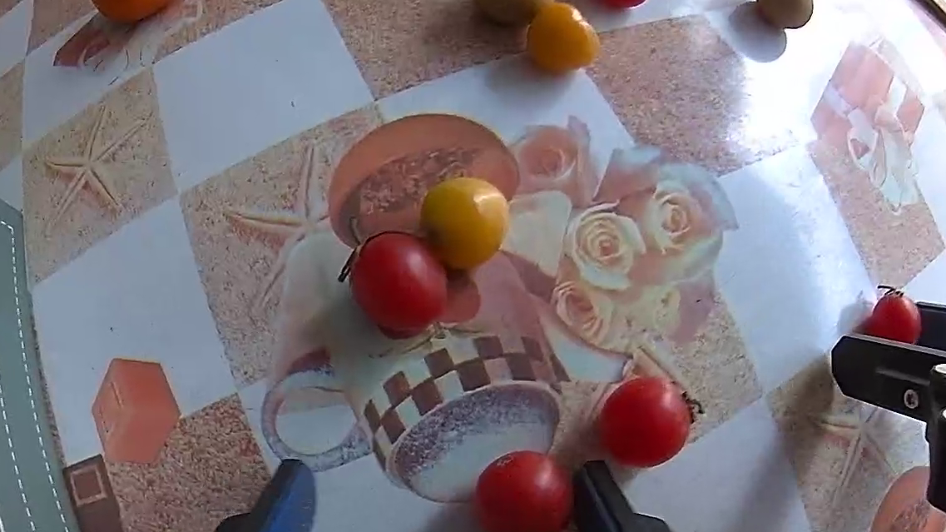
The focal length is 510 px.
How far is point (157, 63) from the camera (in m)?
0.15
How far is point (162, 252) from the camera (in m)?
0.13
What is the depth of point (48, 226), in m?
0.14
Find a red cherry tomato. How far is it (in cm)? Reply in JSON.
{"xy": [522, 494], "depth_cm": 10.6}
